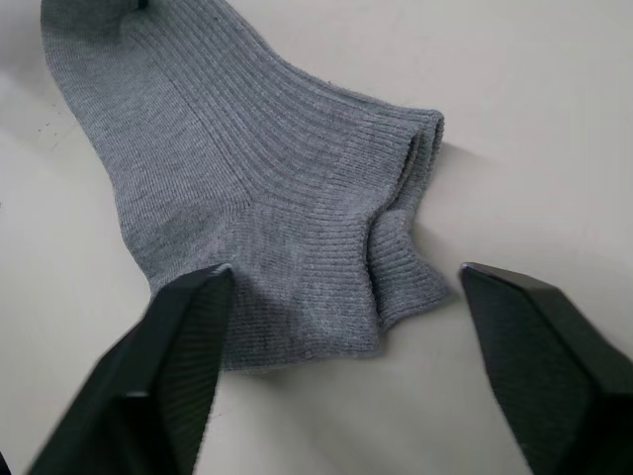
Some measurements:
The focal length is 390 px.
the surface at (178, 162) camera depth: 13.3cm
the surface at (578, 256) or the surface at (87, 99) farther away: the surface at (87, 99)
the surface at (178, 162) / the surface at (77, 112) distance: 6.4cm
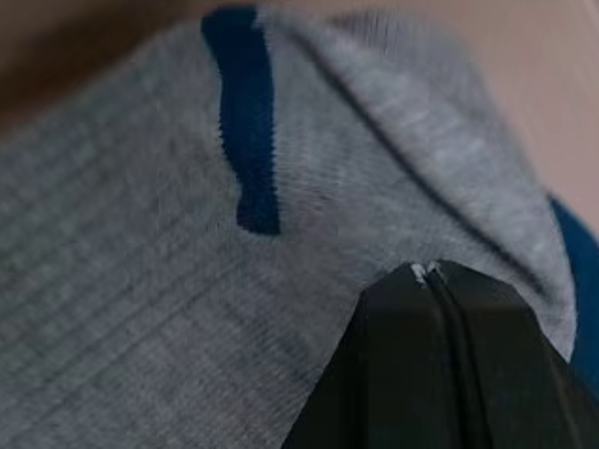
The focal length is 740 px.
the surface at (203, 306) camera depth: 10.6cm
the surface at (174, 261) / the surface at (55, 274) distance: 1.6cm
